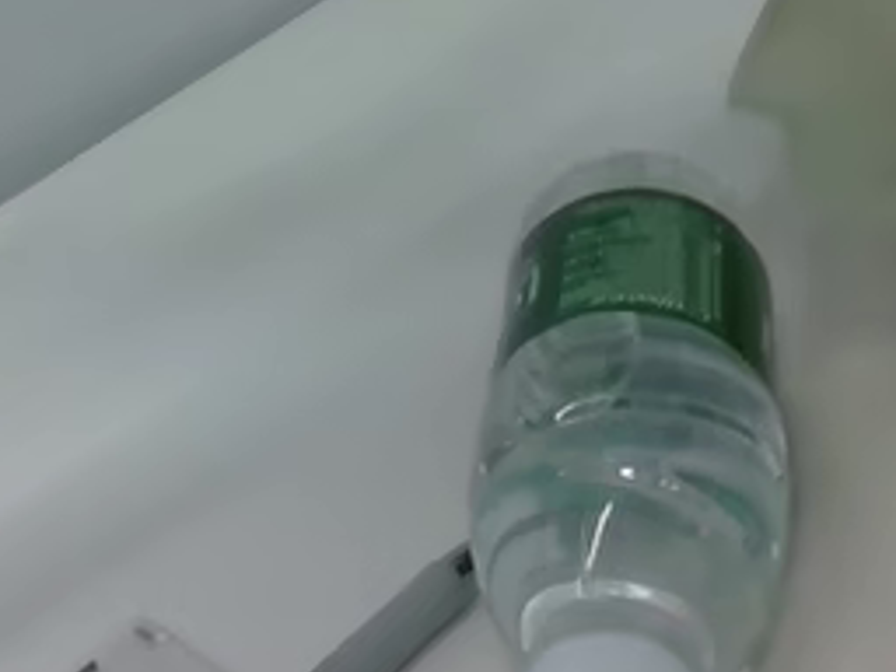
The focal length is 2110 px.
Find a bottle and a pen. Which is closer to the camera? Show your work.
Bottle: pixel (628, 509), depth ≈ 36.8 cm
Pen: pixel (386, 645), depth ≈ 43.9 cm
Depths: 36.8 < 43.9
Answer: bottle
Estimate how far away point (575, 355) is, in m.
0.405
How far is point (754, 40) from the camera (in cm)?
49.8
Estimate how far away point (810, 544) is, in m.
0.418
